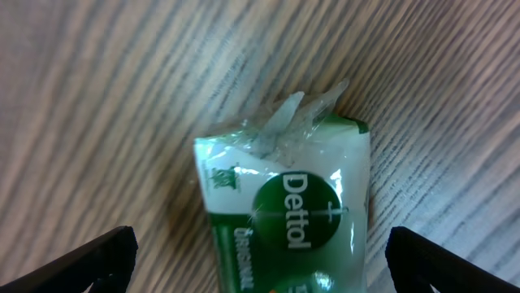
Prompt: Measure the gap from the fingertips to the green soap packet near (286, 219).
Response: Something like 0.019 meters.

